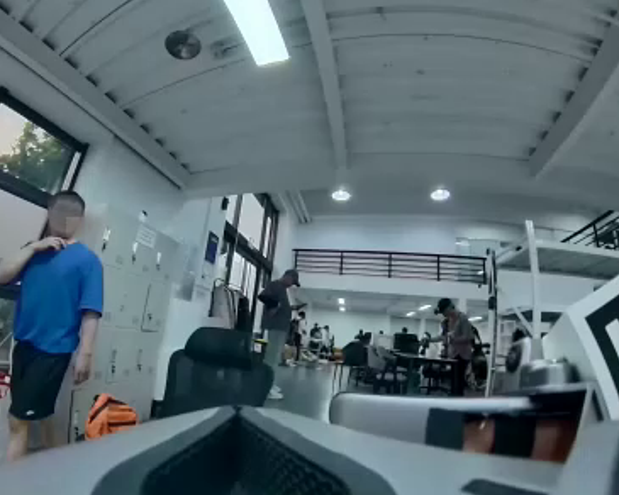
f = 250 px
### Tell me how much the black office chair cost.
Can't tell from the photo

### how far away is the chair at (214, 370) from the camera in this shot
3.3 feet

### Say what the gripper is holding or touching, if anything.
Nothing that can be seen

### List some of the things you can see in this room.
People, lockers, office chairs, windows, ceiling lights, a railing, shelving

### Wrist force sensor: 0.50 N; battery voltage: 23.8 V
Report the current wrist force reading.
The wrist force sensor reads 0.50 N.

